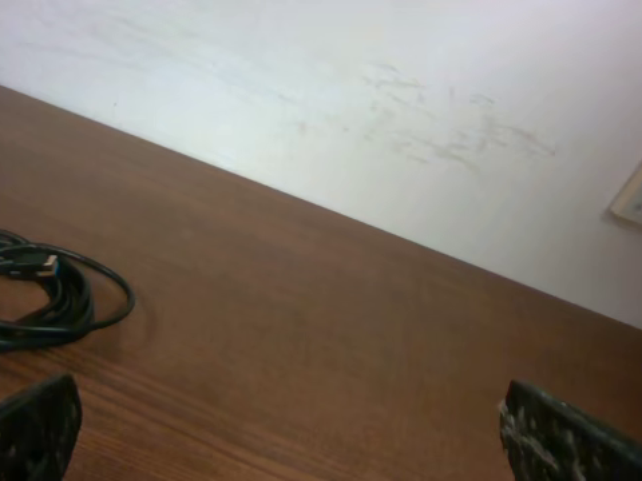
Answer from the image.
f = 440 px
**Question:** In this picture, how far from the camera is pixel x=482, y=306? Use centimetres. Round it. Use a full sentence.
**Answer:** The depth of pixel x=482, y=306 is 55 centimetres.

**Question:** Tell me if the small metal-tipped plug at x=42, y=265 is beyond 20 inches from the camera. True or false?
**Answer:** False

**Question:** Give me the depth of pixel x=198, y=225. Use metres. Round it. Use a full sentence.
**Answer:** Along the camera's viewing axis, pixel x=198, y=225 is 0.48 metres out.

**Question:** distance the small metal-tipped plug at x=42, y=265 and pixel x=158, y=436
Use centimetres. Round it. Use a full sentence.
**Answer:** A string stretched from the small metal-tipped plug at x=42, y=265 to pixel x=158, y=436 would measure 16 centimetres.

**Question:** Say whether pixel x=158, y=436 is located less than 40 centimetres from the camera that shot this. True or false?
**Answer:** True

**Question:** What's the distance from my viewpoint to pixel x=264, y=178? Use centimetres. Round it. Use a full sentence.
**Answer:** The z-distance from the camera to pixel x=264, y=178 is 64 centimetres.

